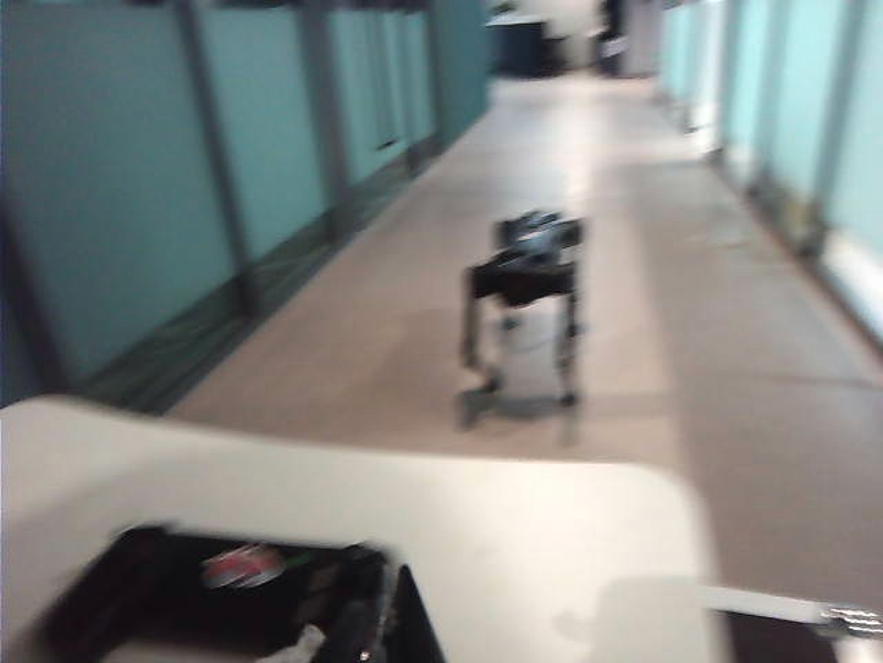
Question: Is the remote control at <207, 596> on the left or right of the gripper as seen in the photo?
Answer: left

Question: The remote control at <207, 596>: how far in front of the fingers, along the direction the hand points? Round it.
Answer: 20 centimeters

